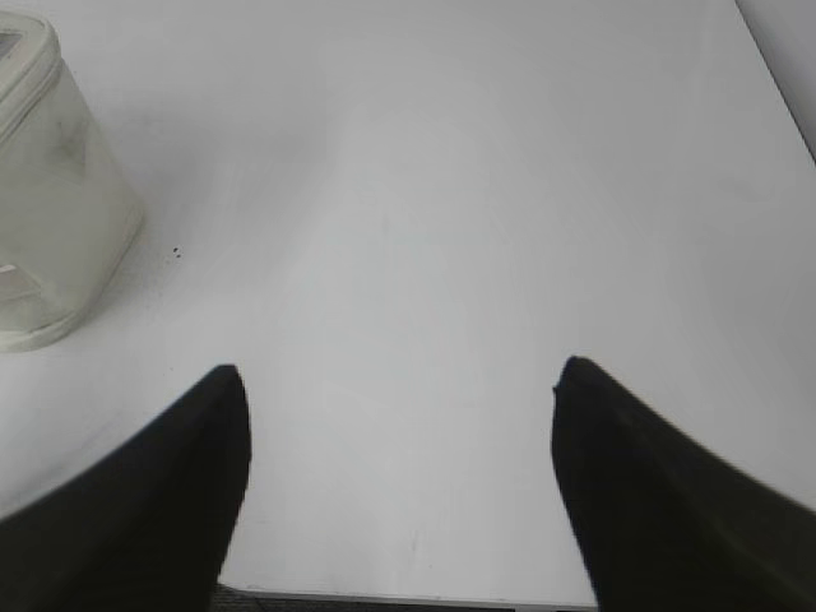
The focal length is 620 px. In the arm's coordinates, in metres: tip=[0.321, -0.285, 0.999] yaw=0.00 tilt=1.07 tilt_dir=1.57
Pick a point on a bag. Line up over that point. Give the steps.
Bag: pixel (58, 217)
Where the gripper would land: below the picture
Error right in the picture ≈ -0.190 m
Error up in the picture ≈ 0.193 m
Picture right, in the arm's axes = (cos(yaw), sin(yaw)) = (cos(0.00), sin(0.00)) = (1.000, 0.000)
Picture up, in the arm's axes = (-sin(yaw), cos(yaw)) = (0.000, 1.000)
Move = error right × picture right + error up × picture up = -0.190 × (1.000, 0.000) + 0.193 × (0.000, 1.000) = (-0.190, 0.193) m
Target = tip + move = (0.321, -0.285) + (-0.190, 0.193) = (0.131, -0.092) m
Length of the move = √((-0.190)² + 0.193²) = 0.271 m
Lined up before moving (within 0.02 m)? 0.271 ≥ 0.02, so no
